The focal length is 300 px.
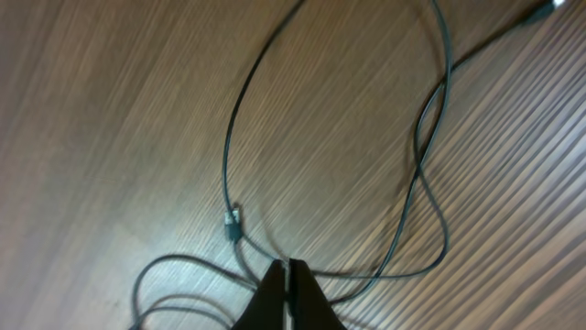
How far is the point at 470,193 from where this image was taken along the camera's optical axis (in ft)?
0.78

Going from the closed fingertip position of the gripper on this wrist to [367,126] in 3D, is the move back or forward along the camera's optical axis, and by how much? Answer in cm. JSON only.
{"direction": "forward", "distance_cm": 15.3}

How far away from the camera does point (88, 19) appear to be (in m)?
0.29

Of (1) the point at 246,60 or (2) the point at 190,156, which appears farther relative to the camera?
(2) the point at 190,156

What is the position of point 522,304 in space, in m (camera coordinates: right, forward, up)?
(0.192, 0.243, -0.116)

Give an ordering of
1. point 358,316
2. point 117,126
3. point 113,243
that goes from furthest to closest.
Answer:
point 113,243, point 117,126, point 358,316

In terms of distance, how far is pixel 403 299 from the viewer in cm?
26.6

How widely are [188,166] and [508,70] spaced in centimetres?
28.3

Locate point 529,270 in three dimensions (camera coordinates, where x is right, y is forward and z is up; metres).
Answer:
(0.194, 0.238, -0.086)

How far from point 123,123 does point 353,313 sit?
29.7 cm

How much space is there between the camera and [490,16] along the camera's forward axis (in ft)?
0.70

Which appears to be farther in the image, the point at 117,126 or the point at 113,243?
the point at 113,243

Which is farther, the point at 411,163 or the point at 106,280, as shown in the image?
the point at 106,280

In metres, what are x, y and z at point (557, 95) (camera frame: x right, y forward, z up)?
(0.193, 0.213, 0.049)

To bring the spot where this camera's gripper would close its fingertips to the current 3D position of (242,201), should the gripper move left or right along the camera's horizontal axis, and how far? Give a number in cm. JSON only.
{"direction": "left", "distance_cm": 4.6}

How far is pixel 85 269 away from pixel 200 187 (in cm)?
19.4

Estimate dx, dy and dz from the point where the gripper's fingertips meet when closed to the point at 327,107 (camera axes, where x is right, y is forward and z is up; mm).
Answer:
(32, 158, 83)

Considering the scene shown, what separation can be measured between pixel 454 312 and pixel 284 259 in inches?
6.17

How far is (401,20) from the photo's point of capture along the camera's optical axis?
22.8 centimetres

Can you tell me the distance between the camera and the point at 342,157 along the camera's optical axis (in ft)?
0.84

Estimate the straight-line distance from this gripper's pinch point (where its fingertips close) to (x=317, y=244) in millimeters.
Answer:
187

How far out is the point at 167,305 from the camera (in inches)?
13.05

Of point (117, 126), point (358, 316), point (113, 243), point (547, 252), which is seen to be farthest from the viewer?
point (113, 243)

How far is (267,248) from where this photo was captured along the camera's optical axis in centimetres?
28.9

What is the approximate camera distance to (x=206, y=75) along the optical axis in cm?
27.4

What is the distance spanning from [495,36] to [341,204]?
0.569 feet

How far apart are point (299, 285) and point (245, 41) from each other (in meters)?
0.23
